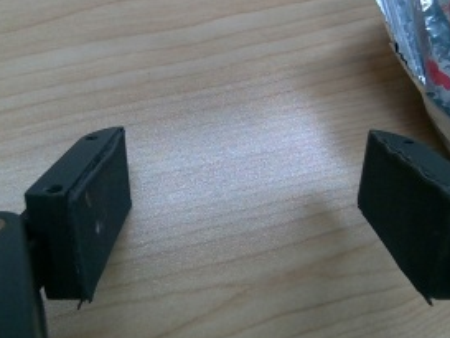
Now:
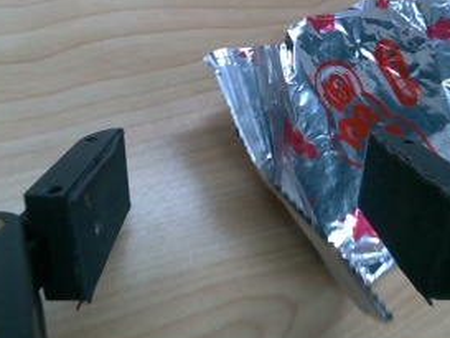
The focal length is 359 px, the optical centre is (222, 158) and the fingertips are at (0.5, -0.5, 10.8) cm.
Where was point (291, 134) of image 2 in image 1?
[428, 64]
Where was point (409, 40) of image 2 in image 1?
out of view
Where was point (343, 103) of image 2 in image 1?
out of view
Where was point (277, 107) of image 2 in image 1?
[420, 34]
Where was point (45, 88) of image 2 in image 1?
[186, 20]
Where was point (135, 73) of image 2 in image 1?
[266, 7]
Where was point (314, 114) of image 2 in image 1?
[448, 45]
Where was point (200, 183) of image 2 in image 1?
[328, 112]
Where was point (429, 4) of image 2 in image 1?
out of view
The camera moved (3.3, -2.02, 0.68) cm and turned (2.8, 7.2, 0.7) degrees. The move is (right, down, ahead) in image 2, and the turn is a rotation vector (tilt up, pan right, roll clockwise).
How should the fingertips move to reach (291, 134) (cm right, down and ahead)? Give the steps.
In image 1: (428, 64)
Lens distortion: small
Without the rotation = (428, 64) rotated by (-2.8, -7.2, -0.7) degrees = (369, 85)
Disparity in x = 369 - 291 = 78 px
Pixels from centre = 369 - 222 = 147 px
Depth = (focal length * move right - pixels from centre * move ahead) / disparity = (359 * 3.3 - 147 * 0.68) / 78 = (1184.7 - 99.96) / 78 = 1084.74 / 78 = 13.9 cm
Right of the camera = (x - centre x) * depth / focal length = (291 - 222) * 13.9 / 359 = 2.7 cm
Down from the camera = (y - centre y) * depth / focal length = (134 - 158) * 13.9 / 359 = -0.9 cm
From the fingertips = (right, down, depth) - fingertips = (2.7, -0.9, 13.9) - (0.5, -0.5, 10.8) = (2.2, -0.4, 3.1) cm
Would closing now pinch that exact spot? no
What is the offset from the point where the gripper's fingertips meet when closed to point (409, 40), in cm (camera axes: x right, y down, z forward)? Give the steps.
In image 1: out of view, so can't triangulate
Depth by eye ~ 17.1 cm
Right of the camera = (x - centre x) * depth / focal length = (409 - 222) * 17.1 / 359 = 8.9 cm
Down from the camera = (y - centre y) * depth / focal length = (40 - 158) * 17.1 / 359 = -5.6 cm
From the fingertips = (right, down, depth) - fingertips = (8.9, -5.6, 17.1) - (0.5, -0.5, 10.8) = (8.4, -5.1, 6.3) cm
Would closing now pinch that exact spot? no
